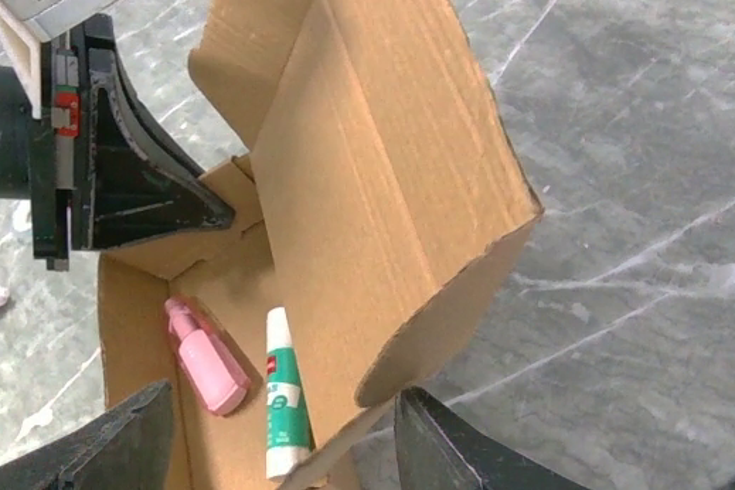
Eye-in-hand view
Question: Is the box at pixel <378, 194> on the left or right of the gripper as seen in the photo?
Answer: right

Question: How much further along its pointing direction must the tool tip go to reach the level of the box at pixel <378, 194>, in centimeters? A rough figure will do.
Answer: 7 centimeters

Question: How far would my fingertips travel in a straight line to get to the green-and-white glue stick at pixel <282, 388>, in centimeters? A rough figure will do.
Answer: 13 centimeters

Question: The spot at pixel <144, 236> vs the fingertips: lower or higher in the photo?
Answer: higher

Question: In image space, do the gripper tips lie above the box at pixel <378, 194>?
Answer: no

